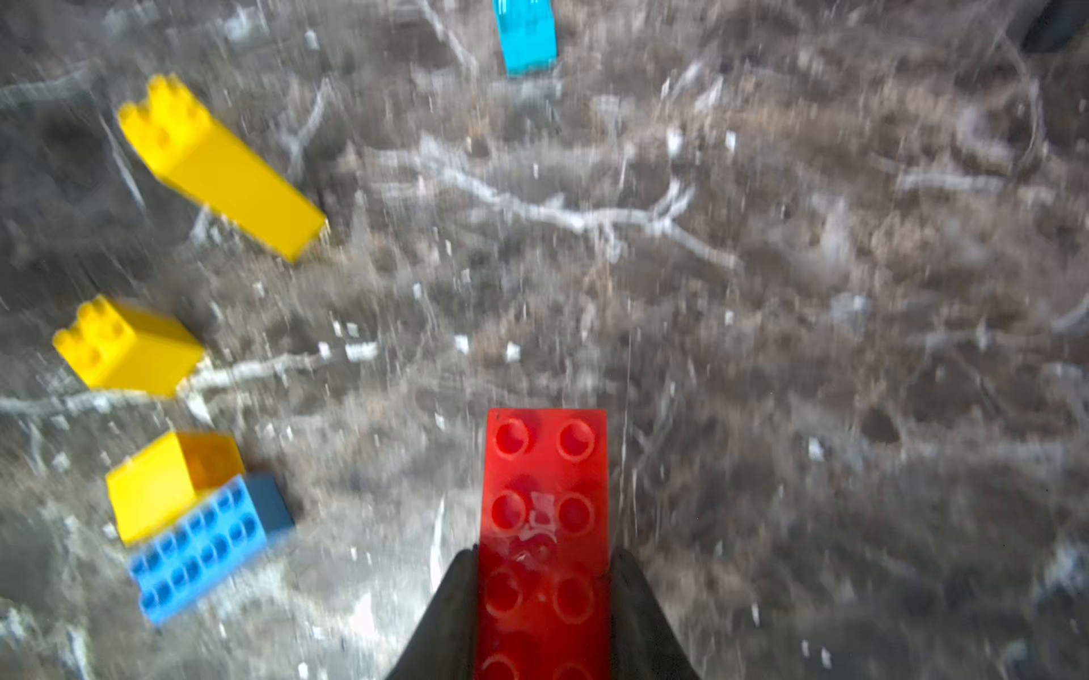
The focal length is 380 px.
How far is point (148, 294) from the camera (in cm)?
24.0
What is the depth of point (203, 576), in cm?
17.6
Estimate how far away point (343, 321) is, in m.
0.220
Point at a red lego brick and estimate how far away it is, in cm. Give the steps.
Location: (542, 617)
Opposite edges: (479, 544), (608, 545)
Span in the image = sqrt((608 - 479)^2 + (545 - 544)^2) = 129 px
Physical span ≈ 3.0 cm
Depth = focal length * physical span / span in the image = 380 * 3.0 / 129 = 8.8 cm
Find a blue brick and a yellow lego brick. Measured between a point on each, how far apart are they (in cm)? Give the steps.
Blue brick: pixel (240, 518), depth ≈ 18.0 cm
Yellow lego brick: pixel (194, 154), depth ≈ 16.3 cm
Gap in the image plane ≈ 15.3 cm
Depth gap = 18.0 - 16.3 = 1.7 cm
Distance = sqrt(gap in the image plane^2 + depth gap^2) = sqrt(15.3^2 + 1.7^2) = 15.4 cm
